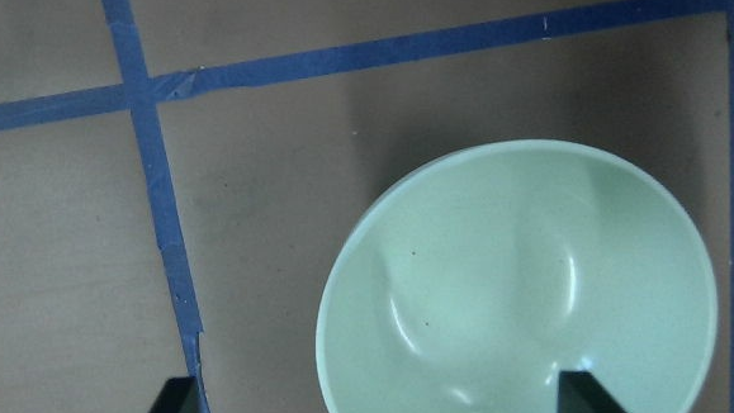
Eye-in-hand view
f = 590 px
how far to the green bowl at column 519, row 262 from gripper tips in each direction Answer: 65 mm to the right, 13 mm up and 83 mm forward.
